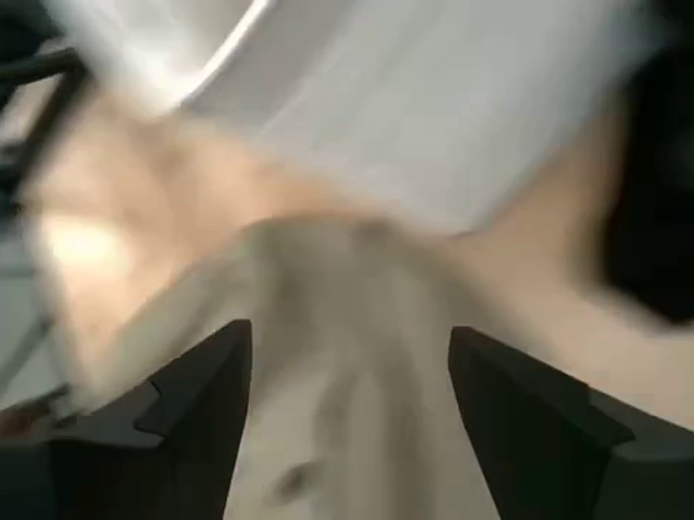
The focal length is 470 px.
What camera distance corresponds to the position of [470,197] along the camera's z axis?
10.08 inches

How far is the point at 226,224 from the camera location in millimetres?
405

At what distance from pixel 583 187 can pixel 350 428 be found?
0.654 feet

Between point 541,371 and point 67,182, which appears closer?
point 541,371

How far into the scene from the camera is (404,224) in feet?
1.034

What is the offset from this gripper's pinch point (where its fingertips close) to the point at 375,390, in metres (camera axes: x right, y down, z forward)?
(0.015, 0.065, 0.192)

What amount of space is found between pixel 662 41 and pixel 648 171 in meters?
0.069

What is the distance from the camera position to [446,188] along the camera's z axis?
0.782 feet

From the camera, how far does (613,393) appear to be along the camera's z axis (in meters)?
0.237

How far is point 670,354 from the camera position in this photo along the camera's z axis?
0.230 meters

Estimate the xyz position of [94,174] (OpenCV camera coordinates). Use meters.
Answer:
(-0.305, -0.104, 0.542)

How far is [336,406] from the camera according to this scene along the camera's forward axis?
313mm

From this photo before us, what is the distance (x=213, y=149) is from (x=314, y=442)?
280mm

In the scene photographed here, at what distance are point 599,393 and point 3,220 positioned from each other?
797 millimetres

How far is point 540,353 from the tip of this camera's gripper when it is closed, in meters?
0.182

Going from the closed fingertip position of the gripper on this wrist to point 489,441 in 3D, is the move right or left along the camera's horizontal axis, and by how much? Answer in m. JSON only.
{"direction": "right", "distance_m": 0.024}

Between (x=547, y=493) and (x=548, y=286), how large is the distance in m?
0.206

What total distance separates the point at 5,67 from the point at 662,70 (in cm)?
67.4

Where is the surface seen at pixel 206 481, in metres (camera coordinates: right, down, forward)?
(-0.022, 0.035, 0.072)

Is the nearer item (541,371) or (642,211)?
(541,371)

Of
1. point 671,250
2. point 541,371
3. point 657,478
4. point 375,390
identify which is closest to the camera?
point 657,478

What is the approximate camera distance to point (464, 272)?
288 millimetres

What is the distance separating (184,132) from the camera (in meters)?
0.465

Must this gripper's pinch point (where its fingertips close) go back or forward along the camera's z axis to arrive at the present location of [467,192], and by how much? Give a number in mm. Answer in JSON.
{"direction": "forward", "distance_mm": 142}

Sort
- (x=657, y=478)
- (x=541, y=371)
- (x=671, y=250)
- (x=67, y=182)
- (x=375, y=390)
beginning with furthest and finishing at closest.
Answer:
(x=67, y=182), (x=375, y=390), (x=671, y=250), (x=541, y=371), (x=657, y=478)

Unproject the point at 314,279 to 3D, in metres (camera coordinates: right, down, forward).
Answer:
(-0.024, 0.014, 0.337)

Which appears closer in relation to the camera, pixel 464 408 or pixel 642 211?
pixel 464 408
